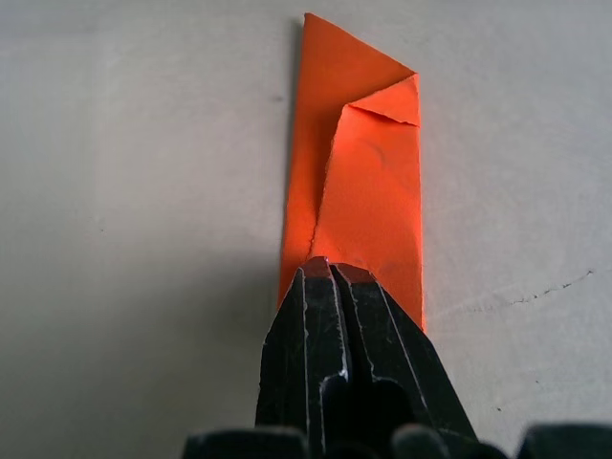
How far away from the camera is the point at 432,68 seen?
161 millimetres

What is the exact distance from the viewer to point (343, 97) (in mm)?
143

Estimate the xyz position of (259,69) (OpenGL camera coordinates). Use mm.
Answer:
(-19, 63, -150)

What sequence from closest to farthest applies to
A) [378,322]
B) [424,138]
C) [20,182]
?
[378,322]
[20,182]
[424,138]

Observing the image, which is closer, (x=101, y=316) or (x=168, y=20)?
(x=101, y=316)

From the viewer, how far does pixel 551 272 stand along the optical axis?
0.388ft

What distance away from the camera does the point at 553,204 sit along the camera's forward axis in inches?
5.20

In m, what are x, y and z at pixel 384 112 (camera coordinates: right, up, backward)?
(0.029, 0.043, -0.139)

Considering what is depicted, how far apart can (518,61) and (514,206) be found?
84 mm

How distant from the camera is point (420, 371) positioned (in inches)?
2.38

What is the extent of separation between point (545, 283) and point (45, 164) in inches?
6.34

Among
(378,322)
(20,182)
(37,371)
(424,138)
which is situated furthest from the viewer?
(424,138)

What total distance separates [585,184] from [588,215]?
0.015 metres

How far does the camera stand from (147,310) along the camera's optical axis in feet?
0.324

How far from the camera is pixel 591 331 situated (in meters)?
0.109

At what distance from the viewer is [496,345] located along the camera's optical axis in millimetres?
105

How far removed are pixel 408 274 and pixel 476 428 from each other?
0.043 m

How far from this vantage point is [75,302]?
0.097 metres

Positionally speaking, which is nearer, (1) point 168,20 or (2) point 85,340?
(2) point 85,340

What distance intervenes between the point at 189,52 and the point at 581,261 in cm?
16.3

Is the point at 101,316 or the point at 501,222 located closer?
the point at 101,316

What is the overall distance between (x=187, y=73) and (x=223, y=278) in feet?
0.285

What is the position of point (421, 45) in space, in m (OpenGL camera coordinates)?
(0.052, 0.083, -0.169)
